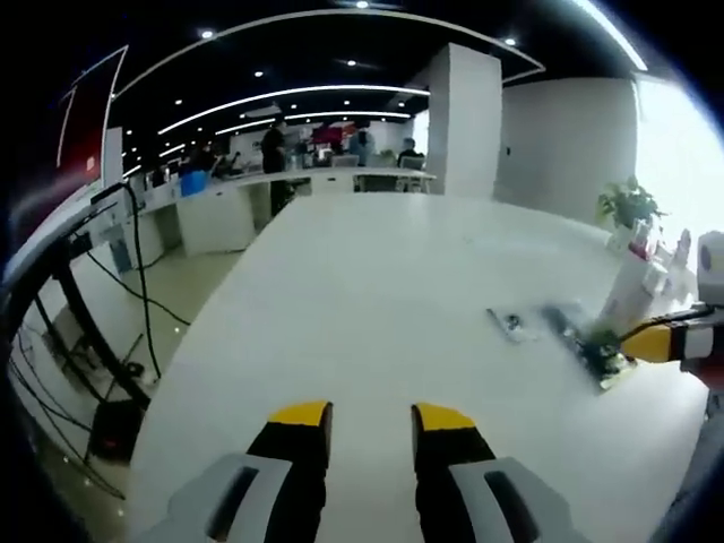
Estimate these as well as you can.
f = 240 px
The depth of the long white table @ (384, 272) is 34 cm.
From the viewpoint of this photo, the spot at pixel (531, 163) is 223 cm away.
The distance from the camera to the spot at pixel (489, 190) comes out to 246 cm.
